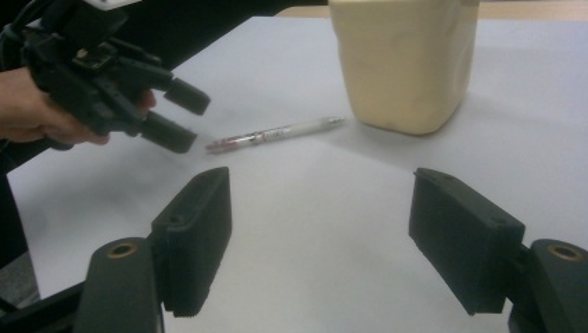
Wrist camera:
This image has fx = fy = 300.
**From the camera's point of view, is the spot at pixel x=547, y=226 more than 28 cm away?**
no

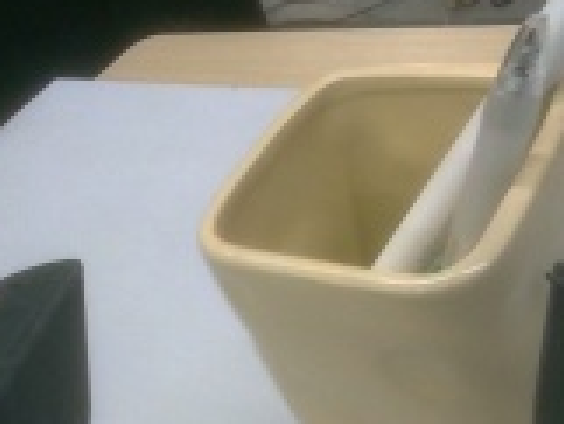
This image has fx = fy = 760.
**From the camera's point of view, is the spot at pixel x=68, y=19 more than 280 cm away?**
no

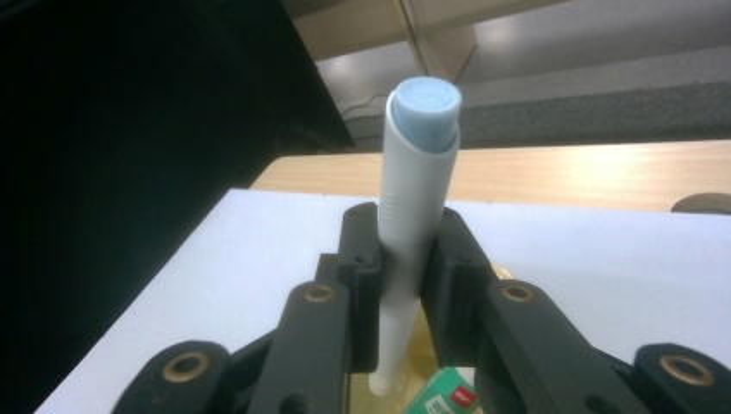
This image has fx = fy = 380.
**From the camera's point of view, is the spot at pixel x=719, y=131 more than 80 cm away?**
yes

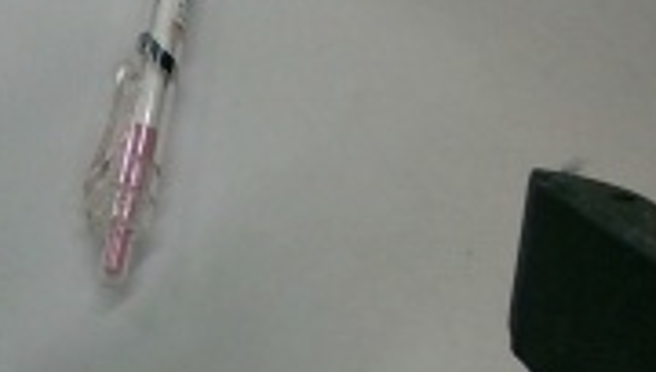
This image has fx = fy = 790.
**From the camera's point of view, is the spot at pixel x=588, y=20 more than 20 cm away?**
yes

